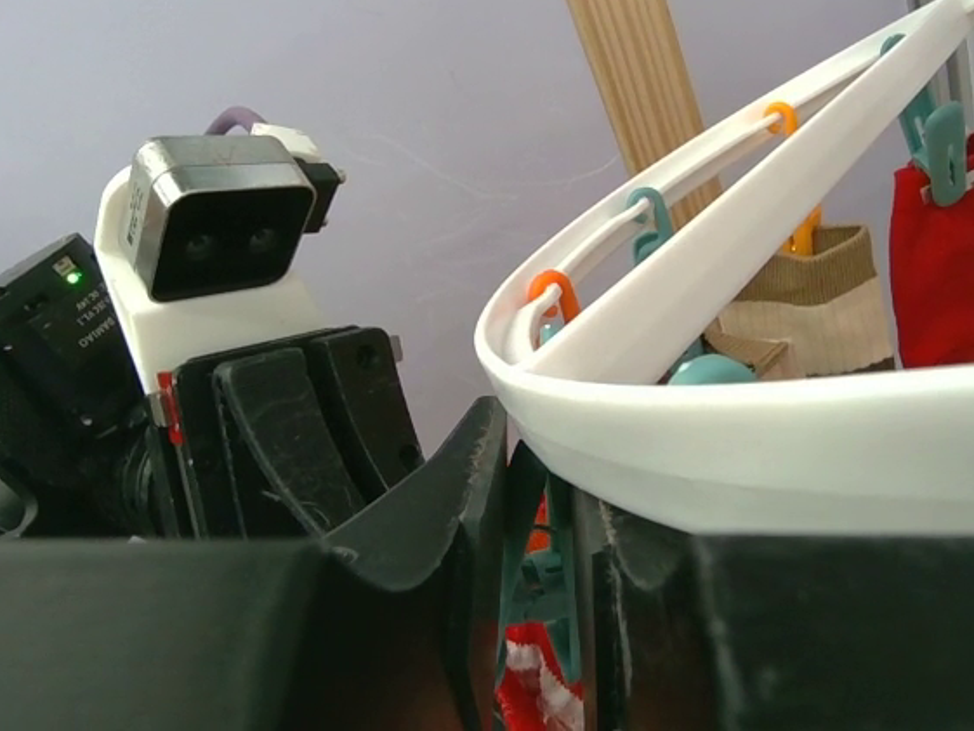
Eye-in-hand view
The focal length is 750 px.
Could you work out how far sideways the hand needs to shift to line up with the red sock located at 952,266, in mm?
130 millimetres right.
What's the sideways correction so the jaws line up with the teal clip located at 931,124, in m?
0.115 metres right.
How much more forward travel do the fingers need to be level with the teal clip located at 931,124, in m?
0.104 metres.
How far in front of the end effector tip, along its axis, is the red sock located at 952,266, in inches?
3.3 inches.
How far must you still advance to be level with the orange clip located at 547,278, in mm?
48 millimetres.
